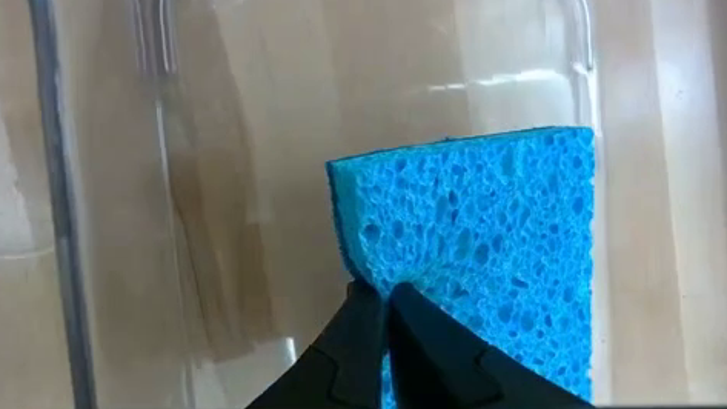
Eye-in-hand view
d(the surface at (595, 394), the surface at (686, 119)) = 11.3 centimeters.
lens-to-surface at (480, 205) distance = 11.7 centimeters.
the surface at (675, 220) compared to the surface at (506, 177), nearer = The surface at (506, 177).
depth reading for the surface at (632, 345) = 19.6 centimeters.
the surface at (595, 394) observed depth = 19.1 centimeters.
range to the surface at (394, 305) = 9.4 centimeters.
